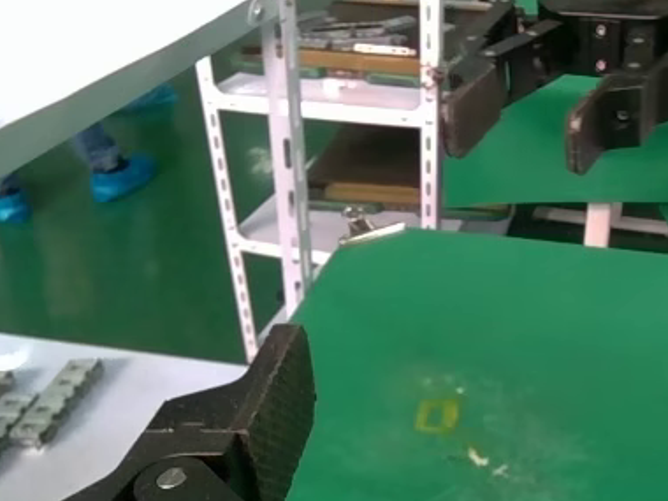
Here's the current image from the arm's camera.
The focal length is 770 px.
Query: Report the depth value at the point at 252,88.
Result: About 1.585 metres.
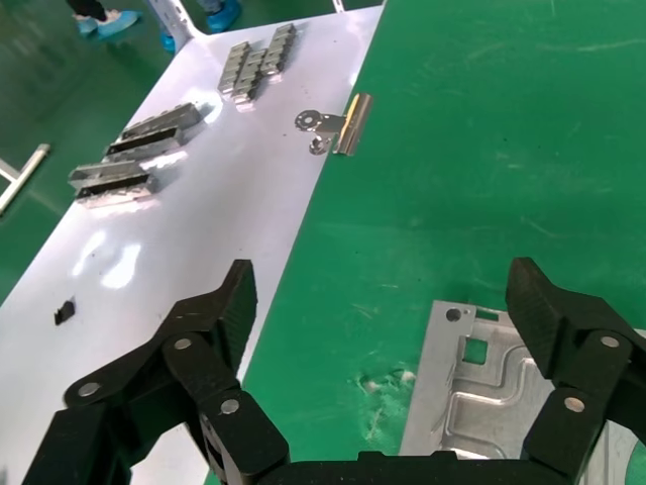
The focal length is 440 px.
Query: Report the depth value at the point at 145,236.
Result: About 0.601 metres.
